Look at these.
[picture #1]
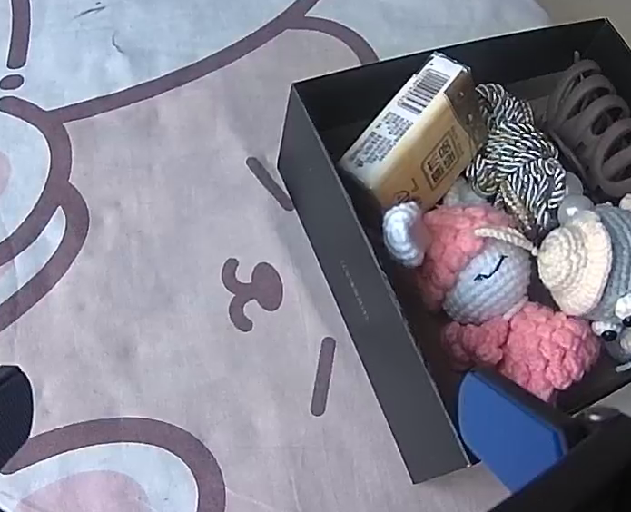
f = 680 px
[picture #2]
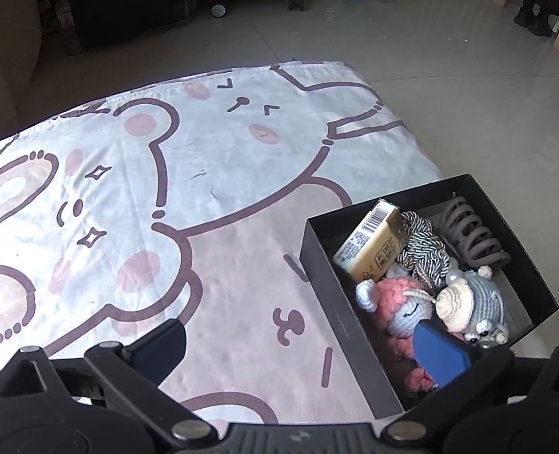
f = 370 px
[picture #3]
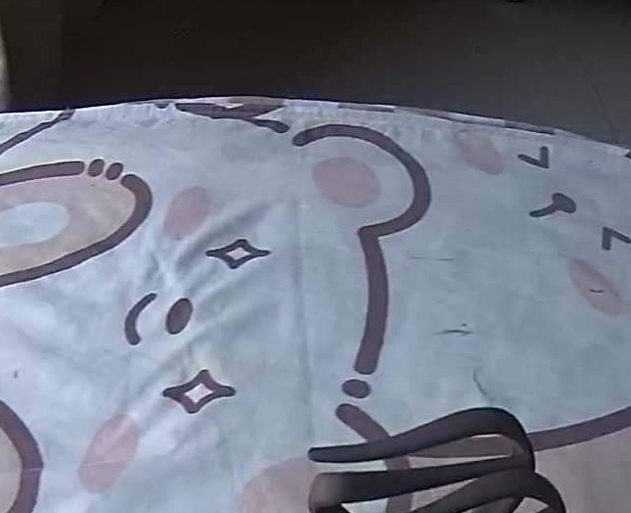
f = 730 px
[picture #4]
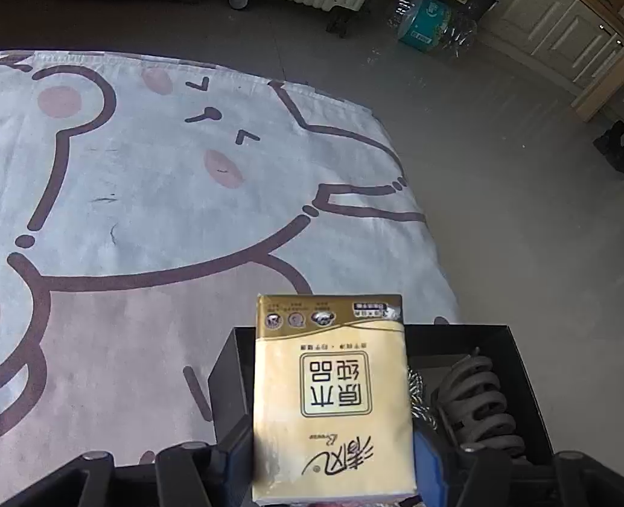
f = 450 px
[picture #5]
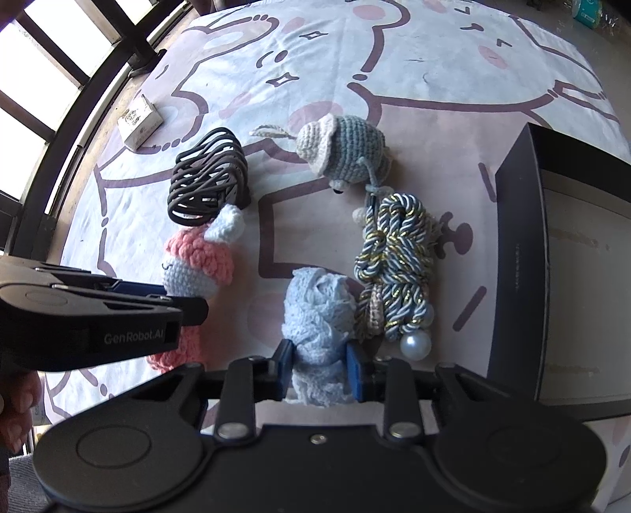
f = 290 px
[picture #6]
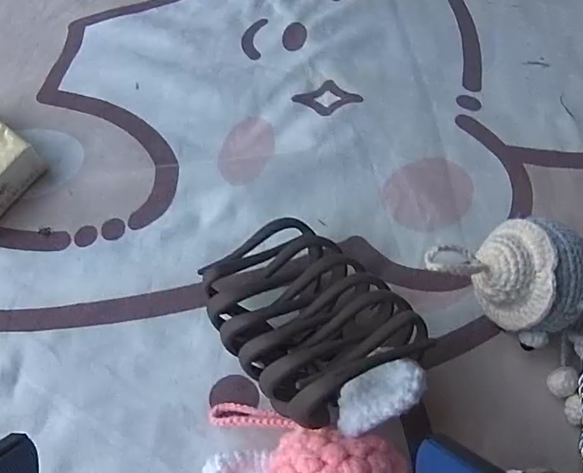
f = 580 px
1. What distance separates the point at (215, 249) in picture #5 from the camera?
Roughly 186 millimeters.
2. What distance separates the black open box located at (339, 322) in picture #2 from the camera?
I'd estimate 299 millimeters.
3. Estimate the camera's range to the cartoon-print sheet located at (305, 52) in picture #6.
328 millimeters, roughly.
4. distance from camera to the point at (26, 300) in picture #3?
It's 418 millimeters away.
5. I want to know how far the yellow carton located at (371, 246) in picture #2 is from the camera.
Close to 304 millimeters.
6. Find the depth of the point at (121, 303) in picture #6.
Around 256 millimeters.
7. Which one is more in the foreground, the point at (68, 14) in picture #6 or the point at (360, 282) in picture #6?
It looks like the point at (360, 282) in picture #6 is nearer.
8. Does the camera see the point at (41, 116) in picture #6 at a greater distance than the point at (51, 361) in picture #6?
Yes.
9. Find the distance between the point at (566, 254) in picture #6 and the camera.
The point at (566, 254) in picture #6 sits about 217 millimeters away.
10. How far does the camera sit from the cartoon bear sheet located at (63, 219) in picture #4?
Roughly 290 millimeters from the viewpoint.
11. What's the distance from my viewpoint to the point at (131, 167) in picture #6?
Estimated at 289 millimeters.
